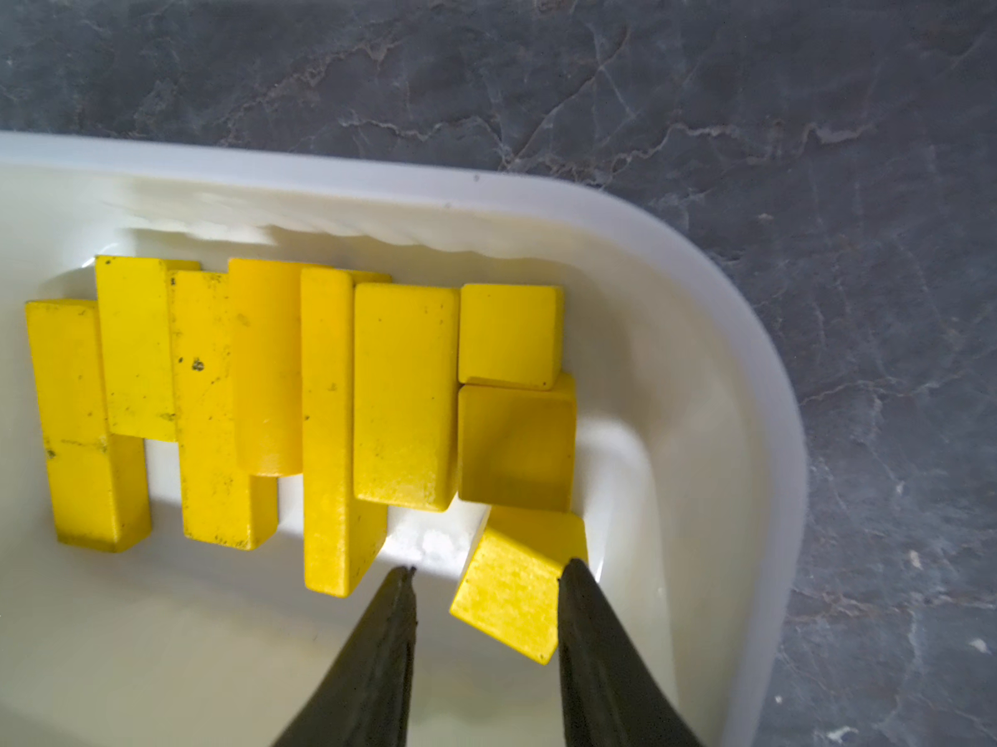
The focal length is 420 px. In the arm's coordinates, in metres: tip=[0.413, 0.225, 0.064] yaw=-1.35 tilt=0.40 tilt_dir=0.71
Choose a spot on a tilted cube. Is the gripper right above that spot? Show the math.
Tilted cube: at (509, 607)
Where the gripper would land: (496, 558)
Gap right in the image ≈ 0.004 m
Gap up in the image ≈ -0.012 m
Image right, in the arm's axes = (cos(yaw), sin(yaw)) = (cos(-1.35), sin(-1.35)) = (0.219, -0.976)
Image up, in the arm's axes = (-sin(yaw), cos(yaw)) = (0.976, 0.219)
Move = gap right * image right + gap up * image up = 0.004 * (0.219, -0.976) + (-0.012) * (0.976, 0.219) = (-0.011, -0.007) m
Target = tip + move = (0.413, 0.225) + (-0.011, -0.007) = (0.402, 0.218) m
Distance to move = sqrt((-0.011)^2 + (-0.007)^2) = 0.013 m
Lined up (within 0.02 m)? 0.013 < 0.02, so yes
